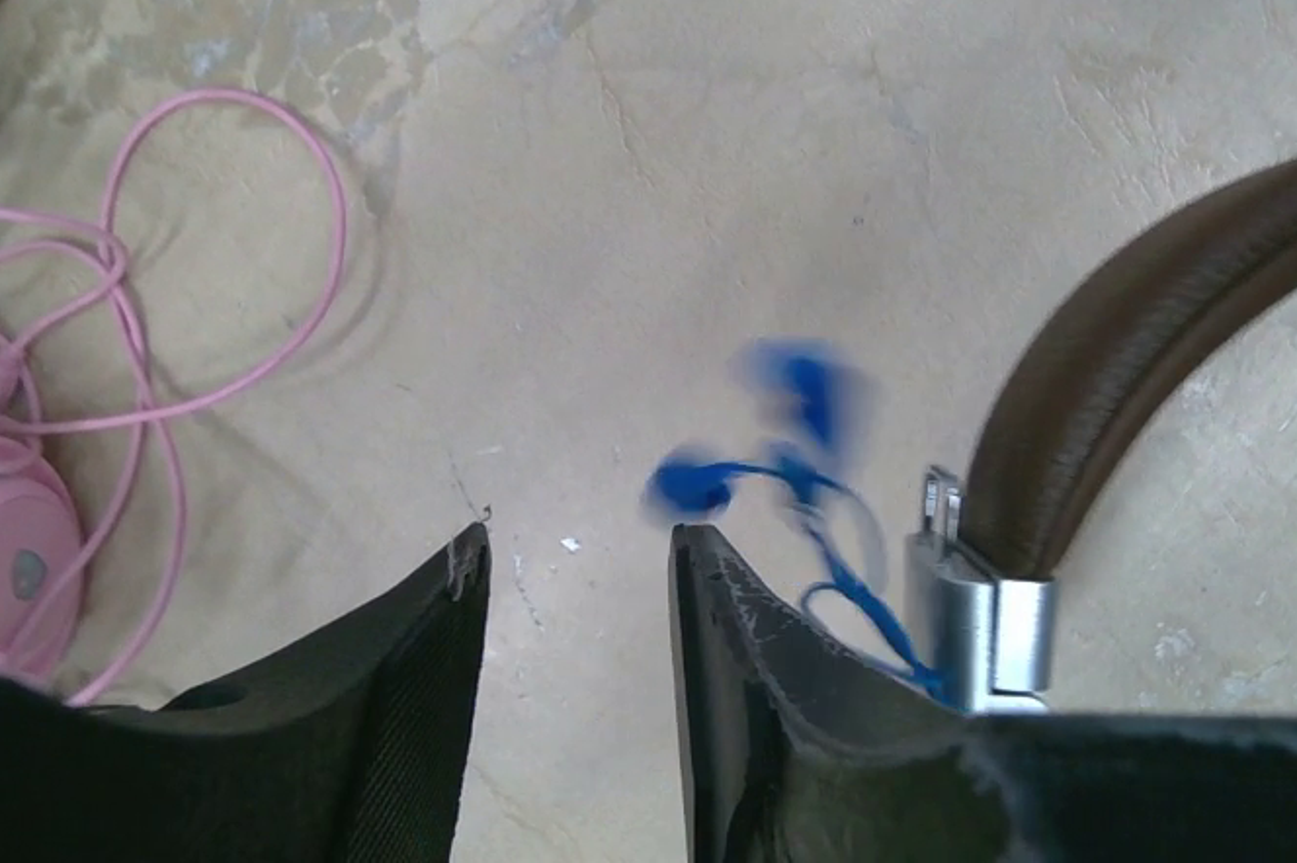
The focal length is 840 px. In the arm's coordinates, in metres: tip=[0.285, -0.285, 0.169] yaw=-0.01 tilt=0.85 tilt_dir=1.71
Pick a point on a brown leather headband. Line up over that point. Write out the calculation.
Brown leather headband: at (1196, 278)
Spot straight below the gripper: (687, 476)
Gap right in the picture ≈ 0.085 m
Gap up in the picture ≈ 0.041 m
Picture right, in the arm's axes = (cos(yaw), sin(yaw)) = (cos(-0.01), sin(-0.01)) = (1.000, -0.010)
Picture up, in the arm's axes = (-sin(yaw), cos(yaw)) = (0.010, 1.000)
Move = gap right × picture right + gap up × picture up = 0.085 × (1.000, -0.010) + 0.041 × (0.010, 1.000) = (0.085, 0.040) m
New position = tip + move = (0.285, -0.285) + (0.085, 0.040) = (0.370, -0.245) m
Distance to move = √(0.085² + 0.040²) = 0.094 m
Lined up before moving (within 0.02 m)? 0.094 ≥ 0.02, so no
